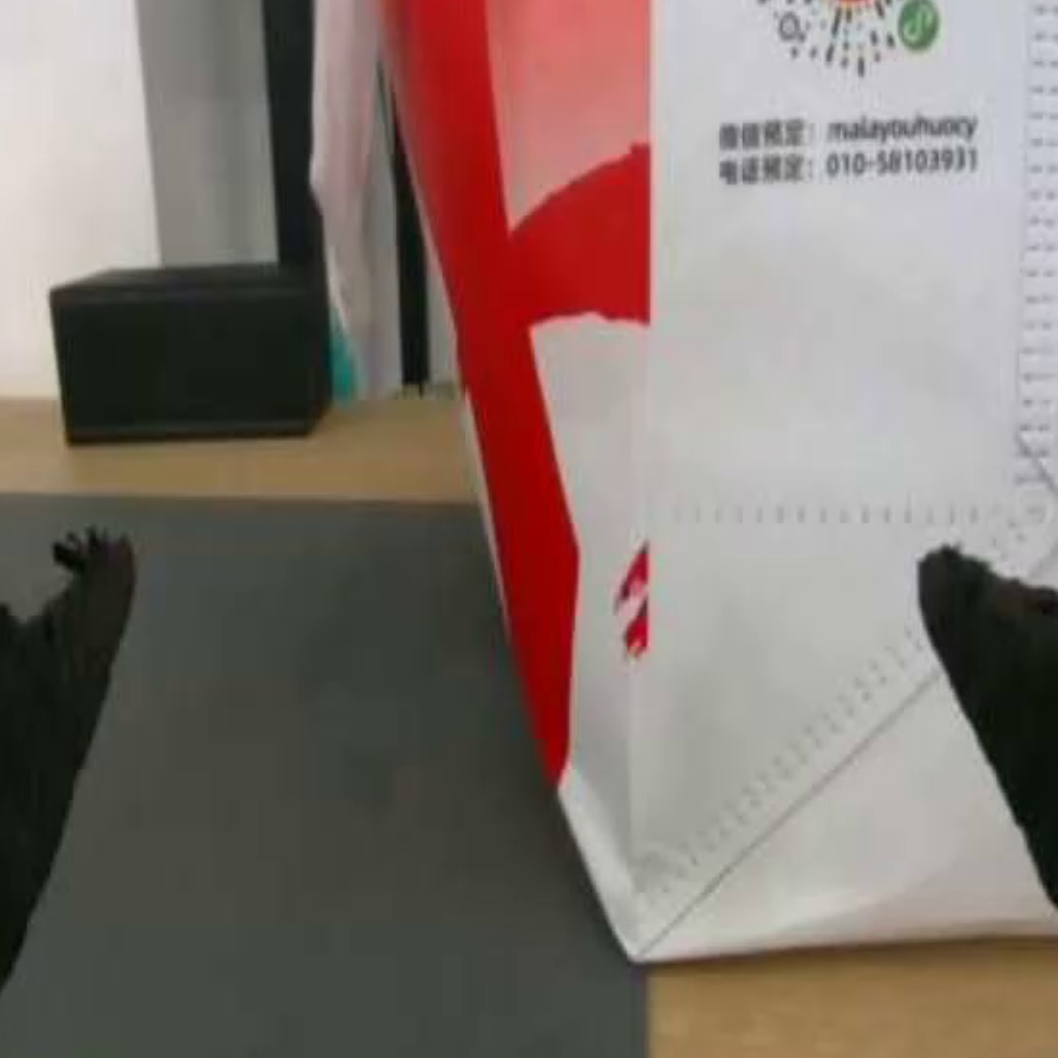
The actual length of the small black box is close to 8 inches.
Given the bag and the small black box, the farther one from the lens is the small black box.
